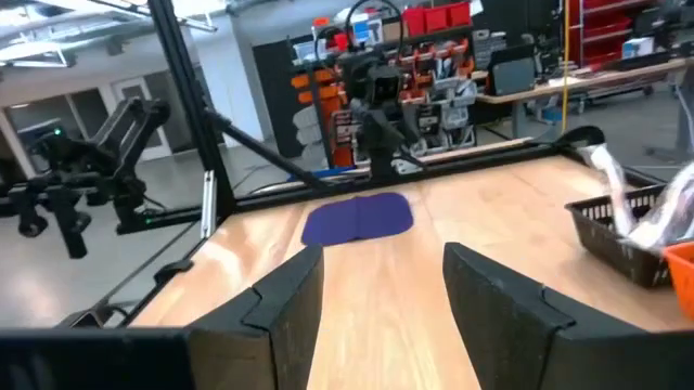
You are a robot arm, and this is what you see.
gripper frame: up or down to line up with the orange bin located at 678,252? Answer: Move the gripper down.
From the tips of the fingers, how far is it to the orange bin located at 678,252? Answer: My estimate: 0.31 m.
